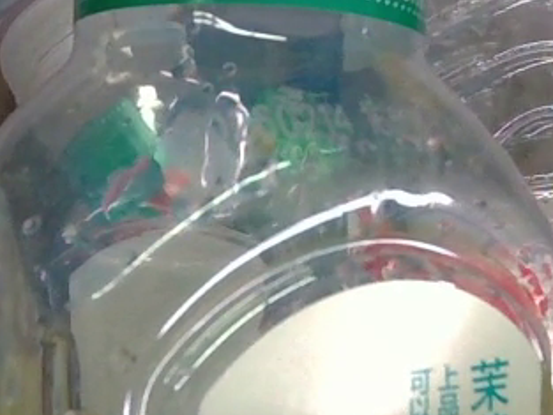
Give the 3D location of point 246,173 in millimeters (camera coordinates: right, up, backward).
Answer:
(-3, 3, -64)

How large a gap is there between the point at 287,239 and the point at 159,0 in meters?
0.029

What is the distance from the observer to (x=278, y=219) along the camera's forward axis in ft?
0.202

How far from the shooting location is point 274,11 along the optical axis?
69mm

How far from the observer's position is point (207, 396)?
0.187 feet

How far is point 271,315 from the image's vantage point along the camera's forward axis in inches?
2.28

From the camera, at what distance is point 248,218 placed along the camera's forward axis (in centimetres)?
6.2

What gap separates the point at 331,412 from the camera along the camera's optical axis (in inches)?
2.27

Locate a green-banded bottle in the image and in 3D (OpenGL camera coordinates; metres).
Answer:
(280,315), at (0.000, -0.009, -0.058)

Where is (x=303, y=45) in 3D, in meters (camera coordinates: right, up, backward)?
(0.003, 0.017, -0.069)

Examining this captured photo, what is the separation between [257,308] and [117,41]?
3.4cm

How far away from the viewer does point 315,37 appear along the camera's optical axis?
70 millimetres

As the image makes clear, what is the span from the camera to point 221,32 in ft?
0.227

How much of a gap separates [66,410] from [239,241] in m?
0.020
